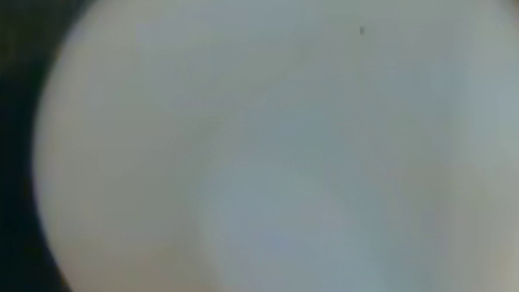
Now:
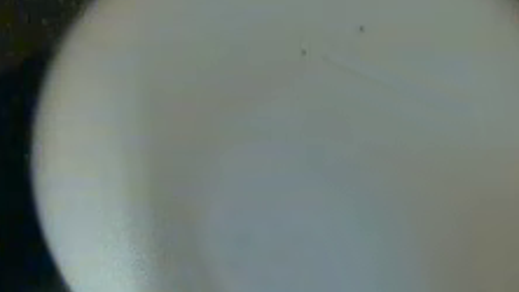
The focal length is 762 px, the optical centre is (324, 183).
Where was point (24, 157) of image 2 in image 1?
moved
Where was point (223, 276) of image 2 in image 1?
moved
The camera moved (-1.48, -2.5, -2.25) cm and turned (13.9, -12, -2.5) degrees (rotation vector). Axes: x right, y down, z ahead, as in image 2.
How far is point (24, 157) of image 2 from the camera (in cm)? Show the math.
Same point in image 1: it moved, so can't triangulate
Depth by eye: about 7.6 cm
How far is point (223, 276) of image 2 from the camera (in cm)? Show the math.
Same point in image 1: it moved, so can't triangulate
Depth by eye: about 8.1 cm
